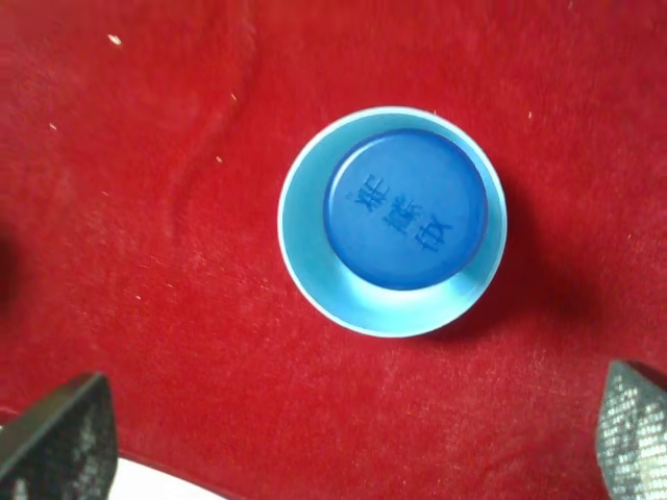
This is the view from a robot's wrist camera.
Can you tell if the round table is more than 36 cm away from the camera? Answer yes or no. Not in the image
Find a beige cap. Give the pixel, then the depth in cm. Beige cap not found
